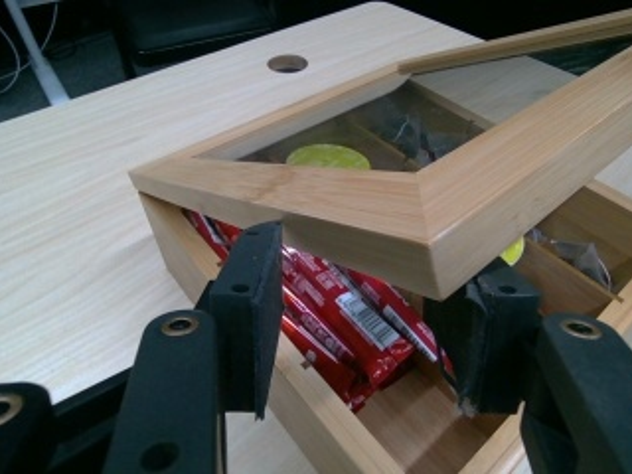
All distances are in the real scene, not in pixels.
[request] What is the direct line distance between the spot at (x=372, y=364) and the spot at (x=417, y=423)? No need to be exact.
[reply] Straight line: 6cm.
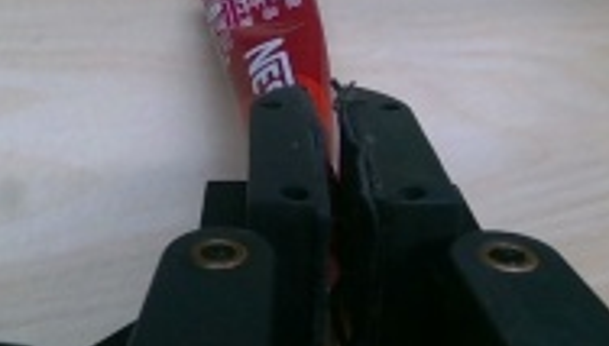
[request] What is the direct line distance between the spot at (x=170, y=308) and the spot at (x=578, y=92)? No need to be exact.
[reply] Straight line: 14cm.
